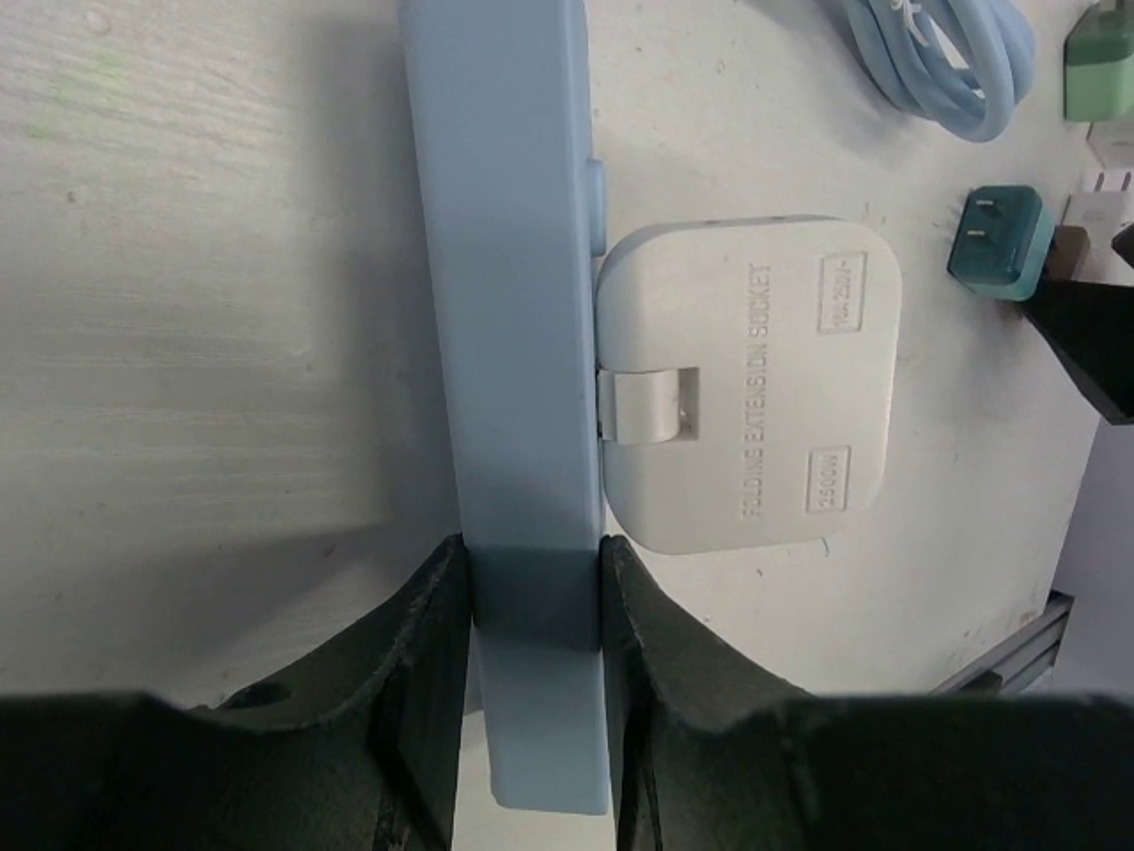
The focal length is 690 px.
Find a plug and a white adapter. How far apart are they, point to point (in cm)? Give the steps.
Plug: at (1005, 231), depth ≈ 29.1 cm
White adapter: at (750, 332), depth ≈ 11.7 cm
Gap across the image ≈ 16.8 cm
Depth gap = 29.1 - 11.7 = 17.4 cm
Straight-line distance = √(gap across the image² + depth gap²) = √(16.8² + 17.4²) = 24.2 cm
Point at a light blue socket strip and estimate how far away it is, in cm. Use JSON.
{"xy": [498, 66], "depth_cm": 9.8}
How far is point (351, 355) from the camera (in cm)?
13.8
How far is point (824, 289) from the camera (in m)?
0.12
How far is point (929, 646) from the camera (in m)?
0.41
